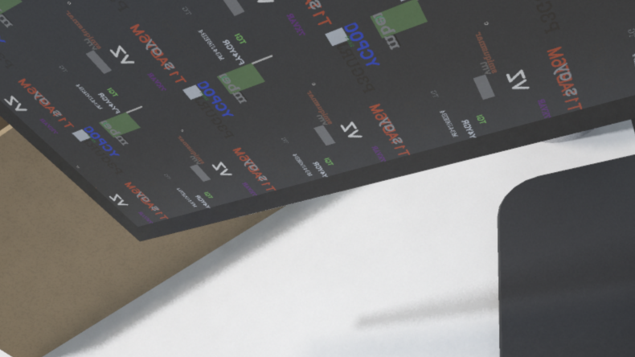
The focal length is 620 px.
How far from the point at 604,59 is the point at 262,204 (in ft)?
0.521

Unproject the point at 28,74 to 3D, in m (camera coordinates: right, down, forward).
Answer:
(-0.120, -0.043, 0.257)

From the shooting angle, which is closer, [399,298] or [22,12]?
[22,12]

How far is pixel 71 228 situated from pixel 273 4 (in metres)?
0.313

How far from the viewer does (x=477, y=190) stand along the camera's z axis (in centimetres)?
39.7

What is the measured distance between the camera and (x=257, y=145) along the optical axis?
0.264 metres

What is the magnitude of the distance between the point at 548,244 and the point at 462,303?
0.057 meters

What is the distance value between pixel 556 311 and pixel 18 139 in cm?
34.6

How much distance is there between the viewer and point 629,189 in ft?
1.075

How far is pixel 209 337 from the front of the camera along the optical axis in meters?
0.432

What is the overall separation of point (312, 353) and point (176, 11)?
0.758ft

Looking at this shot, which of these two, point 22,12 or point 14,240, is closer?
point 22,12

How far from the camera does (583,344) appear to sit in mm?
284

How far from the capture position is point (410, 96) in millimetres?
230

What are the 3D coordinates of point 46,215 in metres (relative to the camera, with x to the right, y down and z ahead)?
(-0.196, 0.026, 0.448)

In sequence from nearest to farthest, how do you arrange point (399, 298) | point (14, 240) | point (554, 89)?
1. point (554, 89)
2. point (399, 298)
3. point (14, 240)

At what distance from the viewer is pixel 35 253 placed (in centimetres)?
46.4

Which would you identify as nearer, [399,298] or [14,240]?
[399,298]

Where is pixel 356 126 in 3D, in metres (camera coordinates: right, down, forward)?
(0.015, -0.021, 0.246)

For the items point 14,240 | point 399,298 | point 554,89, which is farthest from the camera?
point 14,240

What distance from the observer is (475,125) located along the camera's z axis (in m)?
0.234

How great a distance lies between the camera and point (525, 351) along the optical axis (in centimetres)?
29.6

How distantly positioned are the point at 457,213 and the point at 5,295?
348 millimetres
